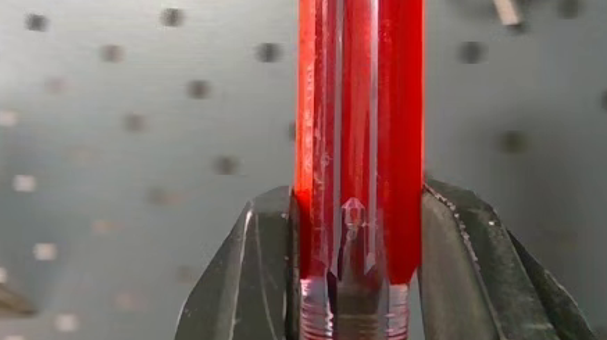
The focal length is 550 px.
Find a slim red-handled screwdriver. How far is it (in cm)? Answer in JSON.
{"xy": [359, 118], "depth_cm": 9.4}
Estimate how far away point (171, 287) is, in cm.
16.4
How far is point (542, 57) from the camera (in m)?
0.14
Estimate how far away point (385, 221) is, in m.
0.09
